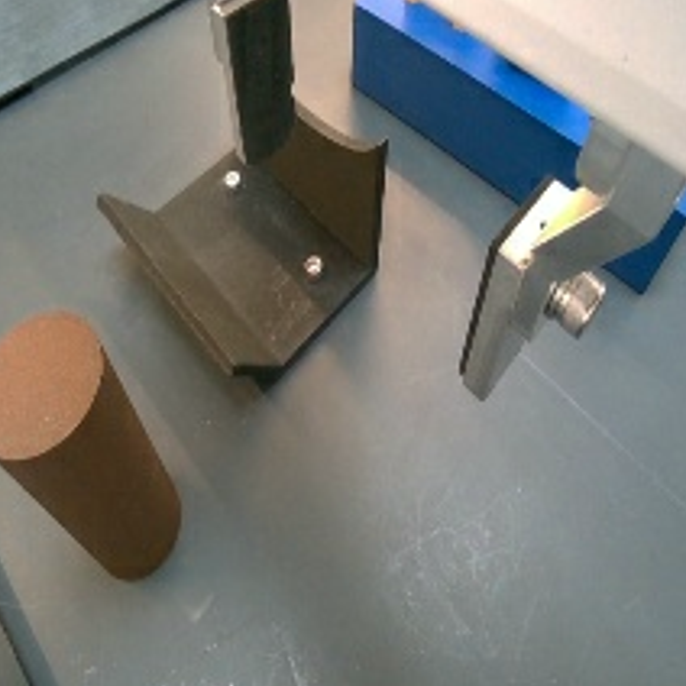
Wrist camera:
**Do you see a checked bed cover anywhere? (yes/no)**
No.

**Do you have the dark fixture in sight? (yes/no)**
Yes.

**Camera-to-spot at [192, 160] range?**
The camera is separated from the spot at [192, 160] by 34.1cm.

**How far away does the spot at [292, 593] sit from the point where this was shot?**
The spot at [292, 593] is at a depth of 22.6cm.

